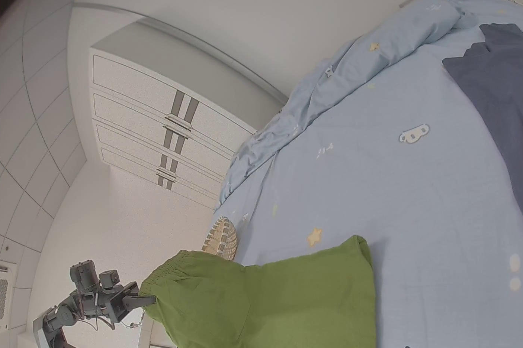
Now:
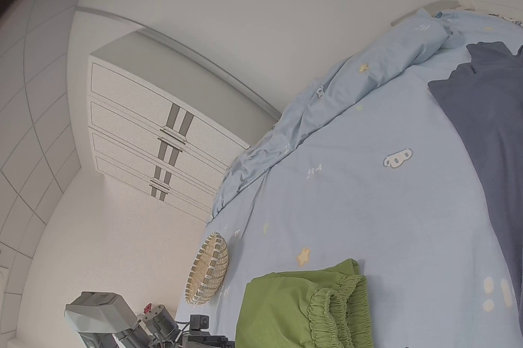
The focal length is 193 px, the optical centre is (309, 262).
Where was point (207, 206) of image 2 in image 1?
[215, 193]
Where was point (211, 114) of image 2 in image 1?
[216, 100]
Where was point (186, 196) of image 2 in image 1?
[193, 184]
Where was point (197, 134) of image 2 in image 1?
[202, 121]
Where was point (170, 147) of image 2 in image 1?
[175, 134]
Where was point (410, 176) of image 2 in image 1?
[427, 152]
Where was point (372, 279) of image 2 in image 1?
[388, 258]
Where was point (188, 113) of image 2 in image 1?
[192, 100]
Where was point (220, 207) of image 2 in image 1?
[228, 193]
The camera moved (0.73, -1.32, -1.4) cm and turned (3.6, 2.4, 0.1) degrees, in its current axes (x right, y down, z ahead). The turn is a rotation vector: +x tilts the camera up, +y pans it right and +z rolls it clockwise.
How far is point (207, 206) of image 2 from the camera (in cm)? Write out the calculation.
In image 1: (215, 193)
Lens distortion: too large to triangulate
Depth by eye ≈ 204.4 cm
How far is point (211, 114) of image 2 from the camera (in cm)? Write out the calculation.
In image 1: (216, 100)
Lens distortion: too large to triangulate
Depth by eye ≈ 104.3 cm
